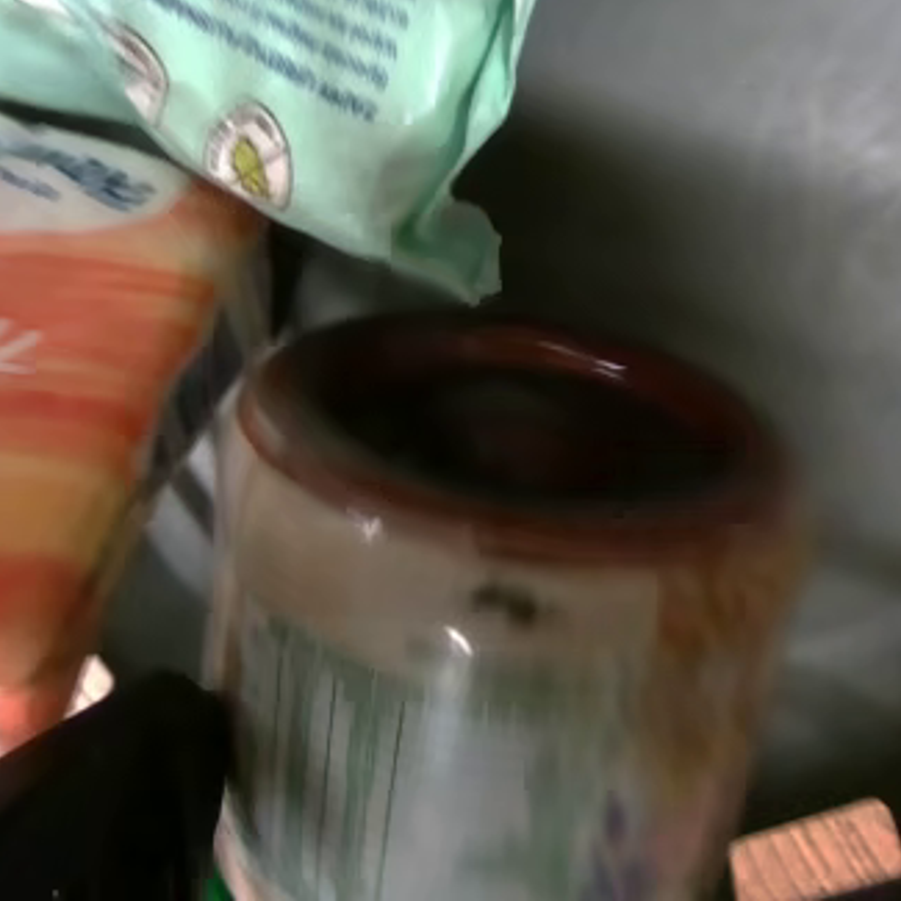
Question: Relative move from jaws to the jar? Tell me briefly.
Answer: 10 mm left, 27 mm up and 8 mm back in the hand's frame.

